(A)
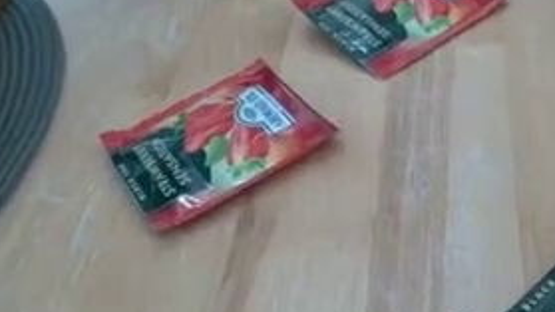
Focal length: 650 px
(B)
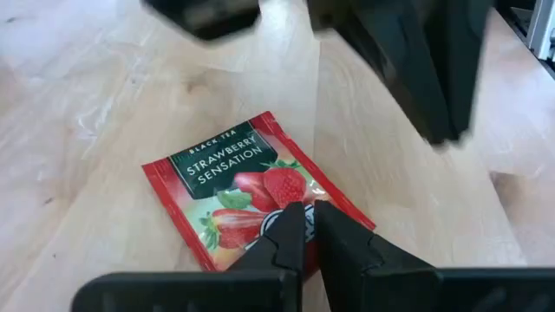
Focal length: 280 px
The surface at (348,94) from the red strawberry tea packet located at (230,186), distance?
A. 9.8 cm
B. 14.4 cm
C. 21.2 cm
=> A
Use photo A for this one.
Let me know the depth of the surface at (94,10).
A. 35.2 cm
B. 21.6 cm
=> A
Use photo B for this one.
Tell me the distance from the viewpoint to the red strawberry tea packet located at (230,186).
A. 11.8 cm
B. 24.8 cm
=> A
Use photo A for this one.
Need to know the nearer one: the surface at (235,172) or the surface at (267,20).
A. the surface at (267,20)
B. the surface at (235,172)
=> B
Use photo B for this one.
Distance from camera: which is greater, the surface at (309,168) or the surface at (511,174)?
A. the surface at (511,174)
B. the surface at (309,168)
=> A
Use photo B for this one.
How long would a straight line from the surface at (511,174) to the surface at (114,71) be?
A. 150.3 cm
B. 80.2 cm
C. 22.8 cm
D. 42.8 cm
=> C
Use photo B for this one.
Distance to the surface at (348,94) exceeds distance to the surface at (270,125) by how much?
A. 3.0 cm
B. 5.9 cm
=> A
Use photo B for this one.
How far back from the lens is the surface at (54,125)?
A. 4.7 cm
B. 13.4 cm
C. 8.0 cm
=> B
